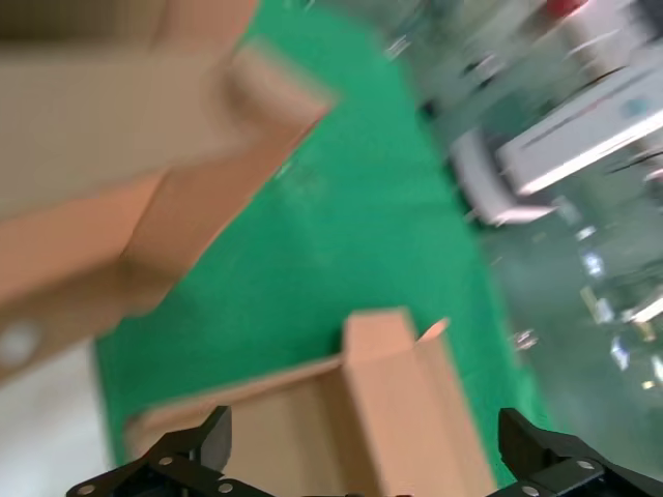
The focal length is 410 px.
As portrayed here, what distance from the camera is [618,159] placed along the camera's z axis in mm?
4651

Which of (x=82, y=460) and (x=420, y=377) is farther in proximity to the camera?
(x=420, y=377)

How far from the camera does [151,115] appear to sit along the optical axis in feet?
0.426

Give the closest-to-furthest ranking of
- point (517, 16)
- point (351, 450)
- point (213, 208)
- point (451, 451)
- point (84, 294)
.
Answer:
point (213, 208) < point (84, 294) < point (351, 450) < point (451, 451) < point (517, 16)

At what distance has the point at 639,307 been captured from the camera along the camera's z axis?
11.045 ft

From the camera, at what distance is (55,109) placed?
0.112 meters

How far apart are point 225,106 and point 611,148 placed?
232.7 cm

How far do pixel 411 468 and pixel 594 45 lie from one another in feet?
21.992

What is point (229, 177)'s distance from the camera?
0.227m

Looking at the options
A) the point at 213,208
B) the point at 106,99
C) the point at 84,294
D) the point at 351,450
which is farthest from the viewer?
the point at 351,450

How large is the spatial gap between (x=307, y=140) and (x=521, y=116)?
3.752 metres

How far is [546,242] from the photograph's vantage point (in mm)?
2907

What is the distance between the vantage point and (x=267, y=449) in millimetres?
345

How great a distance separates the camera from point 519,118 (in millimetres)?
3624

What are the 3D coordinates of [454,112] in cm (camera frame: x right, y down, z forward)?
(88.3, -101.6, 296.2)

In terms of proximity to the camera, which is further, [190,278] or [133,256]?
[190,278]

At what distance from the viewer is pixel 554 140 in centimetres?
204.5

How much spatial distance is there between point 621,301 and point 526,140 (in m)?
2.038

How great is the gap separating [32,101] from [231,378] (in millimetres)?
291

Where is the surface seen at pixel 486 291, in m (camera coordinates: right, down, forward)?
(0.247, 0.066, 0.656)

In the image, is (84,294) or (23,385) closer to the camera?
(23,385)

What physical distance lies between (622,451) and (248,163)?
10.005 feet

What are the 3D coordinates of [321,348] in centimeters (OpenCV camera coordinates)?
(-1.3, 10.2, 42.5)
